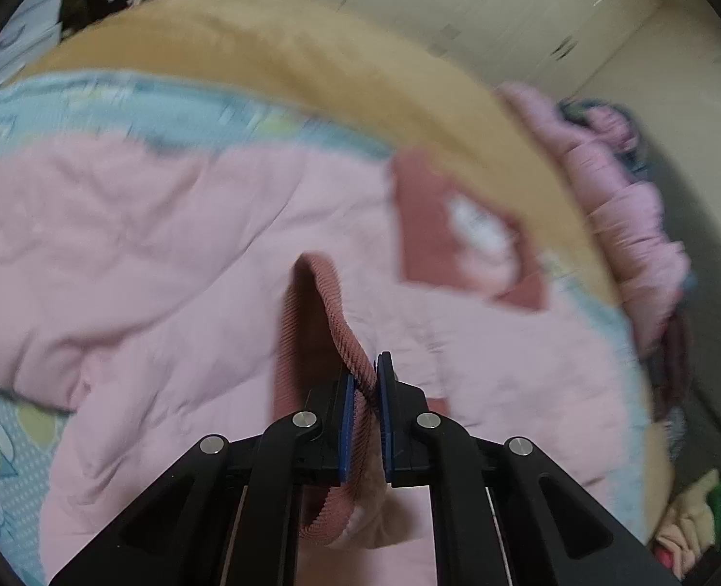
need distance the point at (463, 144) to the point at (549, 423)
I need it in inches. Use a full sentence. In the real scene, the point at (463, 144) and the point at (549, 423) are separated by 19 in, point to point.
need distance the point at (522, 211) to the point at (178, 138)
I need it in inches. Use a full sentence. In the real scene, the point at (522, 211) and the point at (178, 138) are separated by 20 in, point to point.
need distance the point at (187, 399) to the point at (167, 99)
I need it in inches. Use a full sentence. In the real scene, the point at (187, 399) and the point at (167, 99) are separated by 12 in, point to point.
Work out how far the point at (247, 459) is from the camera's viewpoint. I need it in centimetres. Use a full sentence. The camera is separated from the point at (247, 459) by 6 cm.
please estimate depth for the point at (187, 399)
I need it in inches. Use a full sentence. From the lens, the point at (187, 399) is about 5 in away.
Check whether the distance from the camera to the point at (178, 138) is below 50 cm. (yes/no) yes
